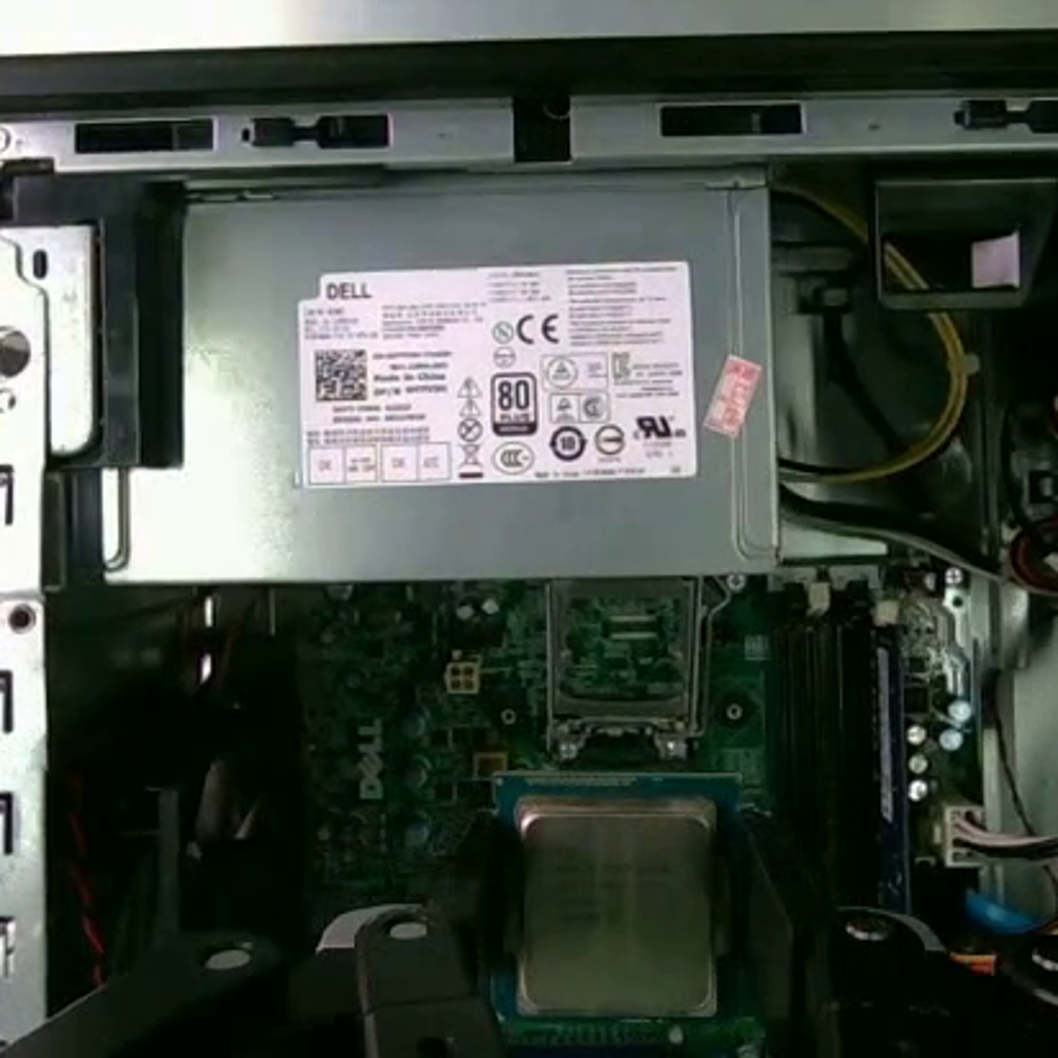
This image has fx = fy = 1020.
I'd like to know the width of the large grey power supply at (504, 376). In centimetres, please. 7.8 cm
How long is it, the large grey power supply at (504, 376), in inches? 4.5 in
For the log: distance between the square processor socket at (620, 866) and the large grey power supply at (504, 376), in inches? 3.7 in
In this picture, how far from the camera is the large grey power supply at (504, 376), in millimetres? 200 mm
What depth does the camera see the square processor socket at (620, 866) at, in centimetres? 14.8 cm
